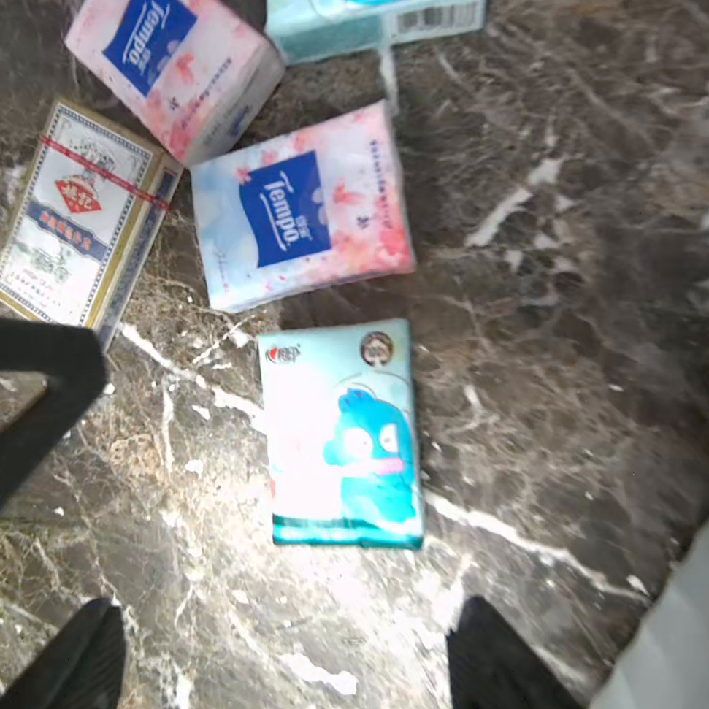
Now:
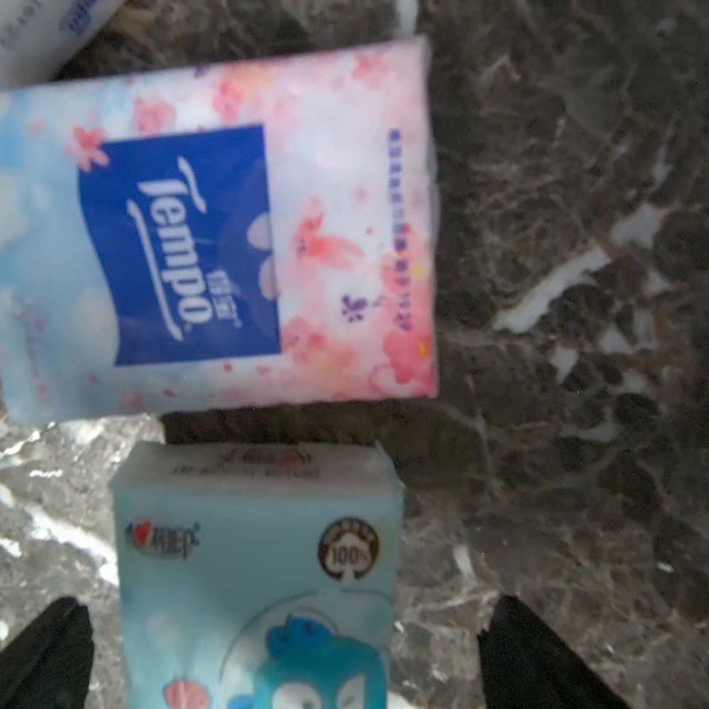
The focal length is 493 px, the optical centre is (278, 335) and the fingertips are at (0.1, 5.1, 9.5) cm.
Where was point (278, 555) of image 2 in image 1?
[340, 355]
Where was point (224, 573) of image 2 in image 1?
[313, 368]
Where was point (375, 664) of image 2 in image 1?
[401, 420]
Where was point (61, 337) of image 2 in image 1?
[234, 259]
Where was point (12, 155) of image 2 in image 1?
[211, 185]
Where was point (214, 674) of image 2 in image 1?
[312, 429]
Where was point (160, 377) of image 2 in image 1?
[277, 270]
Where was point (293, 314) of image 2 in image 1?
[335, 229]
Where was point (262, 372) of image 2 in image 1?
[323, 259]
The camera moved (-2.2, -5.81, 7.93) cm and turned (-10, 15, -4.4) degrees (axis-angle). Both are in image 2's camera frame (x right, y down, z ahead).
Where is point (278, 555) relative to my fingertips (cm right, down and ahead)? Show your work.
In image 1: (340, 355)
Lens distortion: small
With the camera's turn undone = (340, 355) rotated by (10, -15, 4.4) degrees = (212, 268)
Parallax in y = 268 - 555 = -287 px
Pixels from centre = 268 - 335 = -67 px
Depth = (focal length × move down - pixels from centre × move ahead) / parallax = (493 × (-5.81) - (-67) × 7.93) / (-287) = (-2864.33 - (-531.31)) / (-287) = -2333.02 / (-287) = 8.1 cm
Right of the camera ≈ 0.0 cm
Down from the camera ≈ 3.4 cm
Offset = (right, down, depth) - fingertips = (0.0, 3.4, 8.1) - (0.1, 5.1, 9.5) = (-0.1, -1.7, -1.4) cm
Between the fingers? no
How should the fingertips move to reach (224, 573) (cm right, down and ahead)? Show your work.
In image 1: (313, 368)
Lens distortion: small
With the camera's turn undone = (313, 368) rotated by (10, -15, 4.4) degrees = (183, 279)
Parallax in y = 279 - 573 = -294 px
Pixels from centre = 279 - 335 = -56 px
Depth = (focal length × move down - pixels from centre × move ahead) / parallax = (493 × (-5.81) - (-56) × 7.93) / (-294) = (-2864.33 - (-444.08)) / (-294) = -2420.25 / (-294) = 8.2 cm
Right of the camera ≈ -0.9 cm
Down from the camera ≈ 3.7 cm
Offset = (right, down, depth) - fingertips = (-0.9, 3.7, 8.2) - (0.1, 5.1, 9.5) = (-1.0, -1.4, -1.3) cm
Between the fingers? maybe
